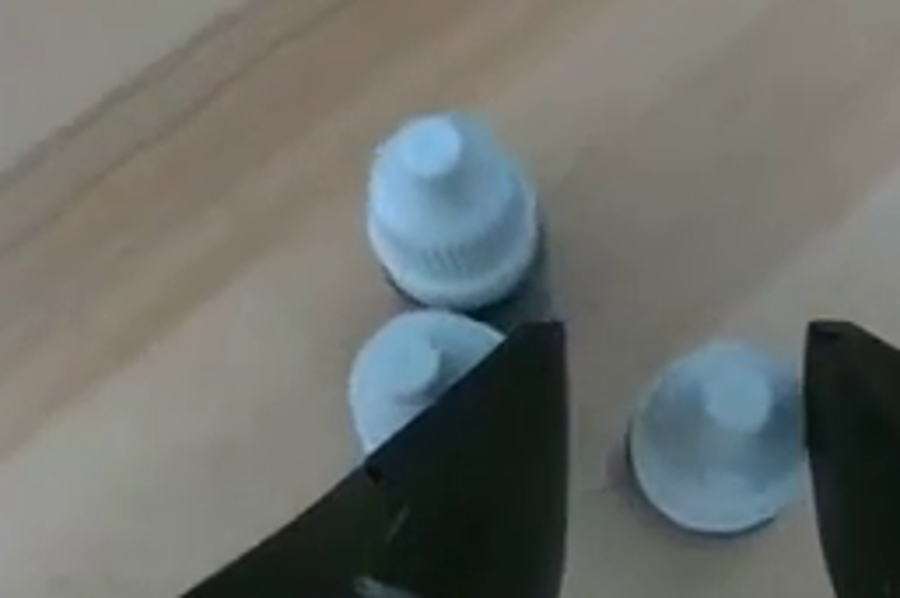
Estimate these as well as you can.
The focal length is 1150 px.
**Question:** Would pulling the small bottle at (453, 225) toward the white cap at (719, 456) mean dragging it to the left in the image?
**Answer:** no

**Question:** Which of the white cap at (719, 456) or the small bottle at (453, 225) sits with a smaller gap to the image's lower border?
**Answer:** the white cap

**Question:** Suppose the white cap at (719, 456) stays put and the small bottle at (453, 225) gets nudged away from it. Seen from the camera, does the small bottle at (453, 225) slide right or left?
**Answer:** left

